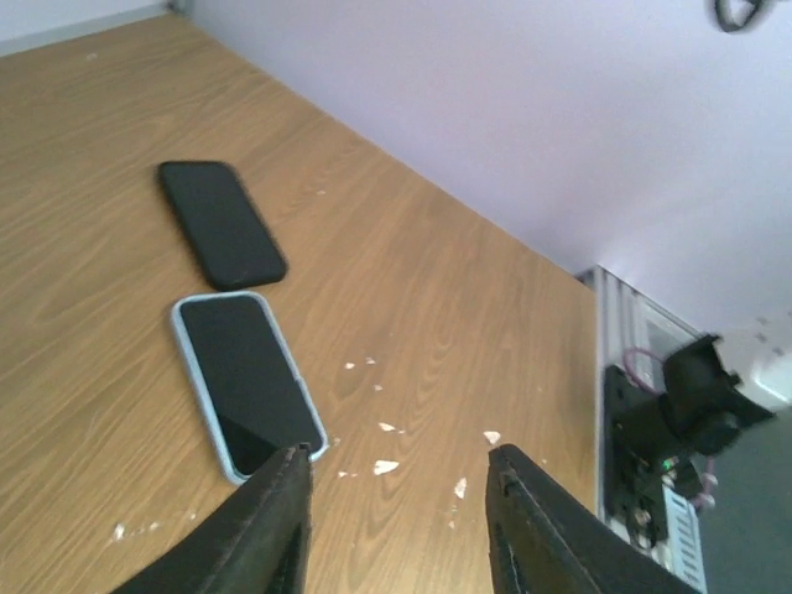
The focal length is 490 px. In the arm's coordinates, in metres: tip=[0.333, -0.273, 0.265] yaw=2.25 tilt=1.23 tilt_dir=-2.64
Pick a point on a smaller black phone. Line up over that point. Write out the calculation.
Smaller black phone: pixel (220, 223)
Spot straight below the gripper: below the image
Gap right in the image ~ -0.064 m
Gap up in the image ~ 0.310 m
Image right, in the arm's axes = (cos(yaw), sin(yaw)) = (cos(2.25), sin(2.25)) = (-0.628, 0.778)
Image up, in the arm's axes = (-sin(yaw), cos(yaw)) = (-0.778, -0.628)
Move = gap right * image right + gap up * image up = -0.064 * (-0.628, 0.778) + 0.310 * (-0.778, -0.628) = (-0.201, -0.244) m
New position = tip + move = (0.333, -0.273) + (-0.201, -0.244) = (0.132, -0.517) m
Length of the move = sqrt((-0.201)**2 + (-0.244)**2) = 0.316 m
Already lined up (within 0.02 m)? 0.316 >= 0.02, so no
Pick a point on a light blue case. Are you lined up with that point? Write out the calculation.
Light blue case: pixel (245, 383)
Spot straight below the gripper: below the image
Gap right in the image ~ -0.009 m
Gap up in the image ~ 0.158 m
Image right, in the arm's axes = (cos(yaw), sin(yaw)) = (cos(2.25), sin(2.25)) = (-0.628, 0.778)
Image up, in the arm's axes = (-sin(yaw), cos(yaw)) = (-0.778, -0.628)
Move = gap right * image right + gap up * image up = -0.009 * (-0.628, 0.778) + 0.158 * (-0.778, -0.628) = (-0.117, -0.106) m
New position = tip + move = (0.333, -0.273) + (-0.117, -0.106) = (0.216, -0.379) m
Length of the move = sqrt((-0.117)**2 + (-0.106)**2) = 0.158 m
Lined up (within 0.02 m)? 0.158 >= 0.02, so no
